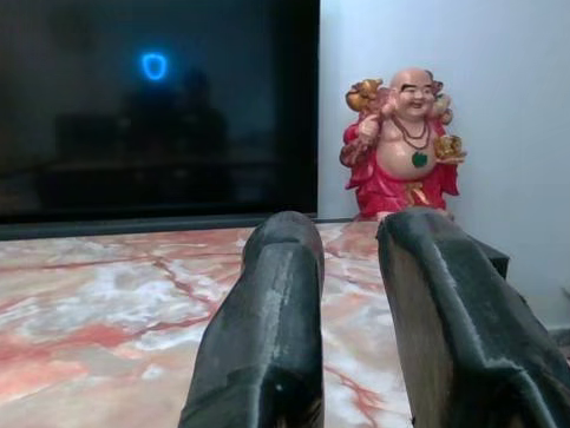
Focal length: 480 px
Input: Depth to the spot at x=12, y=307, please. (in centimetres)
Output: 54 cm
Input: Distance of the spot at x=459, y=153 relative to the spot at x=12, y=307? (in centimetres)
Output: 94 cm
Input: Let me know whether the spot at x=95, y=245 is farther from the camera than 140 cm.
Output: no
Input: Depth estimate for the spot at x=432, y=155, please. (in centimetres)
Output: 107 cm
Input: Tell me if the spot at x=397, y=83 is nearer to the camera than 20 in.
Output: no
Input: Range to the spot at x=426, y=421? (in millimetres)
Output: 72 mm
